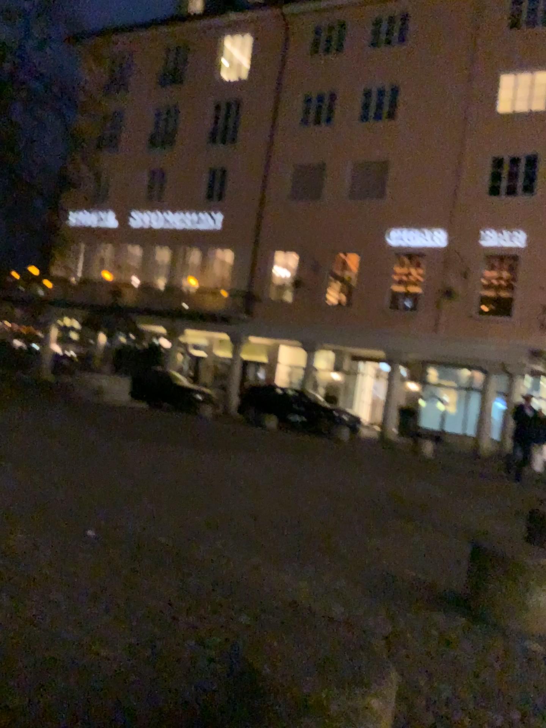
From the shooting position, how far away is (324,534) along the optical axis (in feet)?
14.9

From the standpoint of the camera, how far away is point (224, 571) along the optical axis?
3.39 meters

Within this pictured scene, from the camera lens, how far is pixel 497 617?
332 centimetres

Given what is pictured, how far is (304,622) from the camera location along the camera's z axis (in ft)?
6.34

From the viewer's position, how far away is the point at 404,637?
9.55 ft

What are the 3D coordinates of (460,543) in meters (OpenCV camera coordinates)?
(1.52, 1.51, 4.92)

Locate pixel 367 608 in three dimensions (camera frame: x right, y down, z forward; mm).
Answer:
(495, 1318, 3178)

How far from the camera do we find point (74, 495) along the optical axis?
451 centimetres

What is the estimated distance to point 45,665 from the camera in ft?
7.14

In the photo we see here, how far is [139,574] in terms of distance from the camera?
314 centimetres

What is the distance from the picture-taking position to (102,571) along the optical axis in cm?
310

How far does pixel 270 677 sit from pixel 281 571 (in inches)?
77.0

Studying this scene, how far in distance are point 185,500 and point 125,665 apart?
2650mm

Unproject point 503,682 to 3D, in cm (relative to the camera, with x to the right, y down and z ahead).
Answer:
(98, 139, 258)
